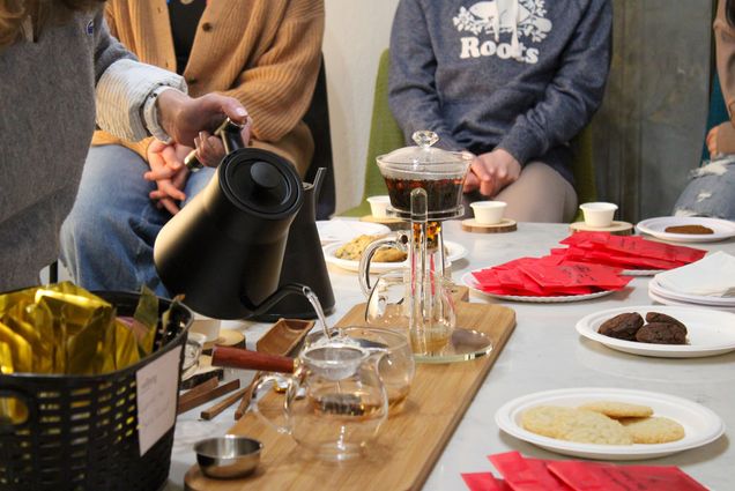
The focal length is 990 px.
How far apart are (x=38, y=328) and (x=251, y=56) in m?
2.26

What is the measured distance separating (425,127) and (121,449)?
2322 mm

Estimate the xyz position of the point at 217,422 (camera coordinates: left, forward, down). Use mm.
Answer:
(154, 1022, 182)

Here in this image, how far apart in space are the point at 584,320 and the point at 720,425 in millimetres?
383

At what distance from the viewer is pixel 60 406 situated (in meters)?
0.71

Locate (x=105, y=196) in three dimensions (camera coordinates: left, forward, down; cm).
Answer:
(67, 253, -12)

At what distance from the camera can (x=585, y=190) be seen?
3.15 metres

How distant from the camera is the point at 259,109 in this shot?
2.83 meters

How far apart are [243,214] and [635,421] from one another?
0.46 m

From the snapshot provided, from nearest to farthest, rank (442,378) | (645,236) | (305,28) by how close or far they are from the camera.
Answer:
(442,378)
(645,236)
(305,28)

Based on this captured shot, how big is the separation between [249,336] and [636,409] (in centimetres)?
57

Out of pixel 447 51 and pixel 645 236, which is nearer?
pixel 645 236

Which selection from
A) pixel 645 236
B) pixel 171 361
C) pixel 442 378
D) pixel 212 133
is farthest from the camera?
pixel 645 236

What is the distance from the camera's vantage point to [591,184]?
3143 millimetres

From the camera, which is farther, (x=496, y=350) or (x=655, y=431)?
(x=496, y=350)

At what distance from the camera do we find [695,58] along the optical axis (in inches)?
130

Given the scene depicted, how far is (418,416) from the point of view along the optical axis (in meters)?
0.99

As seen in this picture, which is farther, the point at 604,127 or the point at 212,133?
the point at 604,127

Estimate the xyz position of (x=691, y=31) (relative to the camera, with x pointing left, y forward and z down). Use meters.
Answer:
(-1.07, 3.28, -0.71)

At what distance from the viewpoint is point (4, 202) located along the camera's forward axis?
120cm

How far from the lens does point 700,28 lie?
3264mm

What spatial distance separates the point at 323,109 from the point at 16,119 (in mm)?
2015

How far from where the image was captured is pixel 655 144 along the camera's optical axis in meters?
3.41
